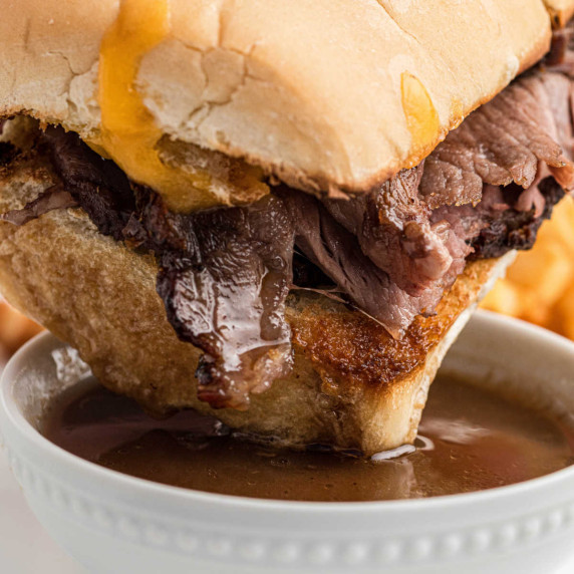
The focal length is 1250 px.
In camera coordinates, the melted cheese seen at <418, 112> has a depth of 247 mm.
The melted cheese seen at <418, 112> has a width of 6 mm.
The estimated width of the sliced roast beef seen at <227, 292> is 25 mm.
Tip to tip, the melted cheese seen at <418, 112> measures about 15 mm.
